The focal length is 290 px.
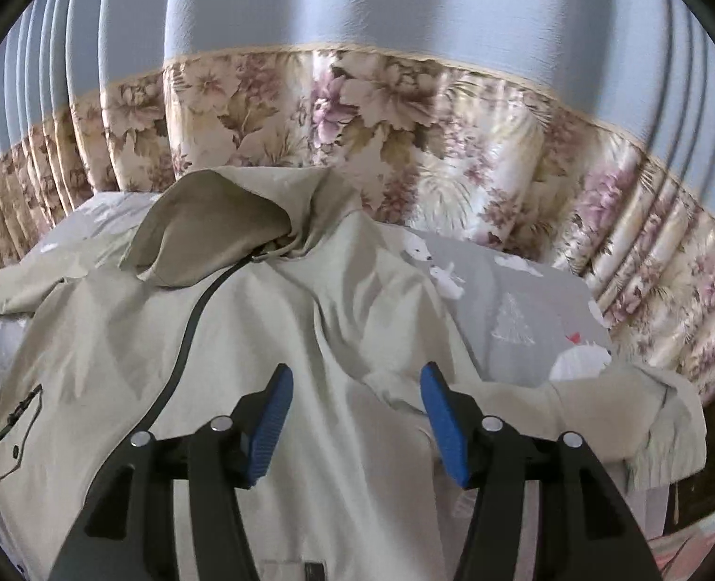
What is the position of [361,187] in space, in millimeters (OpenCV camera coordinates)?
(6, -166, 448)

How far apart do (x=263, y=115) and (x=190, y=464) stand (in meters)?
0.516

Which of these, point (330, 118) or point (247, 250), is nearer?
point (247, 250)

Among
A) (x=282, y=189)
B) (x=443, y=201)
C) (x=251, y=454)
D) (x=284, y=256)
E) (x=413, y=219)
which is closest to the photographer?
(x=251, y=454)

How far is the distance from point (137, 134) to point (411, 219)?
1.949 ft

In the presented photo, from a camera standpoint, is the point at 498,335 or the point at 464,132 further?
the point at 464,132

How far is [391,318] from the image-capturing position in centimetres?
23.7

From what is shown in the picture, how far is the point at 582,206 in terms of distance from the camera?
0.337 m

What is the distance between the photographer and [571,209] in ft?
1.198

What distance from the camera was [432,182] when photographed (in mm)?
440

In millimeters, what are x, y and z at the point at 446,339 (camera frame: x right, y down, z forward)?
(83, 46, 260)

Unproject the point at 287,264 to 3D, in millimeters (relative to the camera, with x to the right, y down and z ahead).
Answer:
(-73, -28, 297)

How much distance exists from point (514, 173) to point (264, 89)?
410 millimetres

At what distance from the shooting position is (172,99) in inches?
12.27

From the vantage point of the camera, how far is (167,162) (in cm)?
49.5

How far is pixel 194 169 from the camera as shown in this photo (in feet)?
1.340

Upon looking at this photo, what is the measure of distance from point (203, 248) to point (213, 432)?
0.788 ft

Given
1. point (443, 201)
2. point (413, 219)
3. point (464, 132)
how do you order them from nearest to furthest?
1. point (464, 132)
2. point (443, 201)
3. point (413, 219)

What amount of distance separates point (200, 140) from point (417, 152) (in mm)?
358

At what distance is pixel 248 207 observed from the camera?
0.922ft

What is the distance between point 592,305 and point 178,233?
1.797 feet

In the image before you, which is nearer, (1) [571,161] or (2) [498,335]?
(2) [498,335]

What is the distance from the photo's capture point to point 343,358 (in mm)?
200
